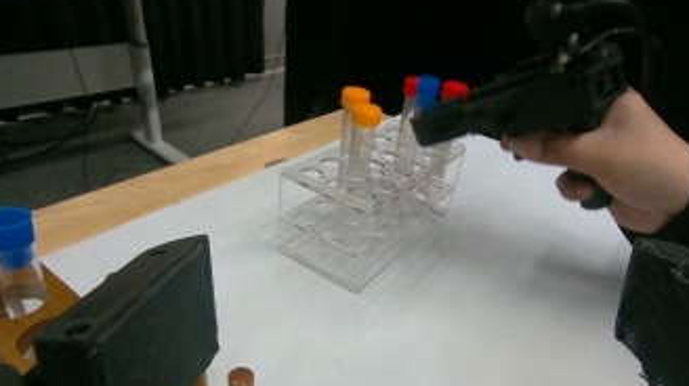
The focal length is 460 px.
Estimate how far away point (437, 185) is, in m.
0.42
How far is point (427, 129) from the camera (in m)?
0.33
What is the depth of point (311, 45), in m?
1.49
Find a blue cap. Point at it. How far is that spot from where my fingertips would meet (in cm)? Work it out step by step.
Where the fingertips would meet: at (412, 272), depth ≈ 11.4 cm
Blue cap: at (5, 221), depth ≈ 16.5 cm
Ahead = object depth - fingertip depth = 16.5 - 11.4 = 5.1 cm
Right of the fingertips ≈ -14.4 cm
Down from the fingertips ≈ -1.5 cm
Straight-line distance = √(ahead² + right² + down²) = √(5.1² + (-14.4)² + (-1.5)²) = 15.3 cm
